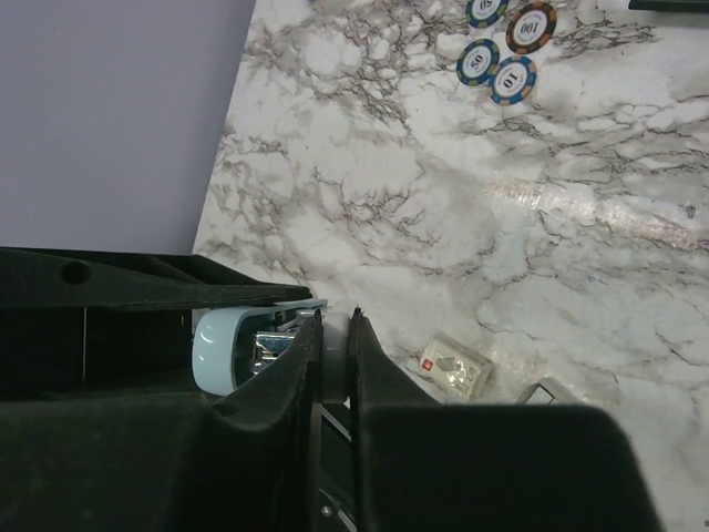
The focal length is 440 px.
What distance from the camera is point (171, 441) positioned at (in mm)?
34

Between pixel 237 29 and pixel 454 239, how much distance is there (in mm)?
519

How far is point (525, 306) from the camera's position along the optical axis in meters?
0.33

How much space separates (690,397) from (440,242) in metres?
0.21

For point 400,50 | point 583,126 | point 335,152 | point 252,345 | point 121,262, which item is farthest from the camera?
point 335,152

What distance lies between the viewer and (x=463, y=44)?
388mm

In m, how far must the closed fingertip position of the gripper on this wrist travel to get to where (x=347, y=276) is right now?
0.32

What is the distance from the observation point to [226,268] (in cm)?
20.0

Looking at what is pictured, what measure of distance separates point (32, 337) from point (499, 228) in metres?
0.31

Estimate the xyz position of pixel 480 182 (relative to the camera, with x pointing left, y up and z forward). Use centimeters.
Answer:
(-10.4, 7.2, 36.6)

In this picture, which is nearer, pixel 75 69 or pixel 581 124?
pixel 581 124

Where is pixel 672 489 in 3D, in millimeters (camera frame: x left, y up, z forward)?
(-193, -135, 263)

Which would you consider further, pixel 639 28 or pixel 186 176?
pixel 186 176

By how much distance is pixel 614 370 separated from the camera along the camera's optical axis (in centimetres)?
28.9

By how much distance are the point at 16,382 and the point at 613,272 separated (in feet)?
1.08

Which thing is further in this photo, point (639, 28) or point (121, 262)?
point (639, 28)

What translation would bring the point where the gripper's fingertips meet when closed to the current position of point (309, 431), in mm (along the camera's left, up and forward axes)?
(4, -15, -57)

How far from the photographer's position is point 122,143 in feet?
2.04

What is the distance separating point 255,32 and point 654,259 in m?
0.60

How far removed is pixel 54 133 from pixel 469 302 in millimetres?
569

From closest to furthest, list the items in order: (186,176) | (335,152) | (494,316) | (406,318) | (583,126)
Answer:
1. (583,126)
2. (494,316)
3. (406,318)
4. (335,152)
5. (186,176)

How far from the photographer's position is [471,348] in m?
0.36

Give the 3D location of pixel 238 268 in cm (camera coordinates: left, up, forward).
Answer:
(16.8, -0.1, 61.6)

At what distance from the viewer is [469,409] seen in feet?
0.11

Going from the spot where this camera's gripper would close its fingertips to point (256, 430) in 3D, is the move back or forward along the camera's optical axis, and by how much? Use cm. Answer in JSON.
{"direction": "back", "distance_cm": 10.2}

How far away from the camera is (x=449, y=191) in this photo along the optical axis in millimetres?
387

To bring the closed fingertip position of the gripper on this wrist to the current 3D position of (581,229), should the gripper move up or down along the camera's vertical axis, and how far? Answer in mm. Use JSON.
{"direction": "up", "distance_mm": 47}
